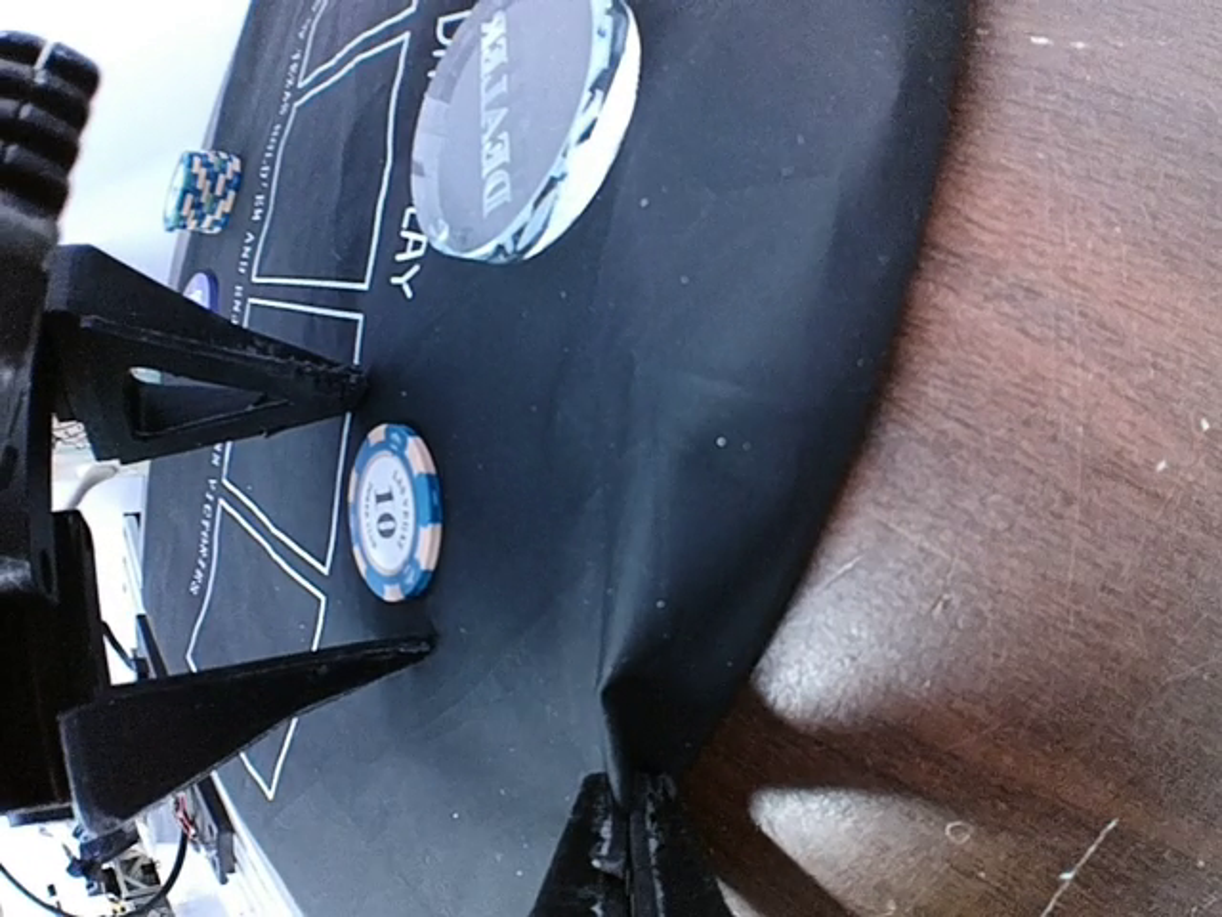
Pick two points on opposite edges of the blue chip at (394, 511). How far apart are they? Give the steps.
Physical size: about 3.8 cm
Edges: (389, 424), (401, 599)
Apparent size = sqrt((401 - 389)^2 + (599 - 424)^2) = 175 px
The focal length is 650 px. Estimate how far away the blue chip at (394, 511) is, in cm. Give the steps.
Distance from the camera = focal length * physical size / apparent size = 650 * 3.8 / 175 = 14.1 cm
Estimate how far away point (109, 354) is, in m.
0.102
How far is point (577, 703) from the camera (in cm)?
10.2
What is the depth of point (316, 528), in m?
0.165
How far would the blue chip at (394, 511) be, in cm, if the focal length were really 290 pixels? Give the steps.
Distance from the camera = focal length * physical size / apparent size = 290 * 3.8 / 175 = 6.3 cm
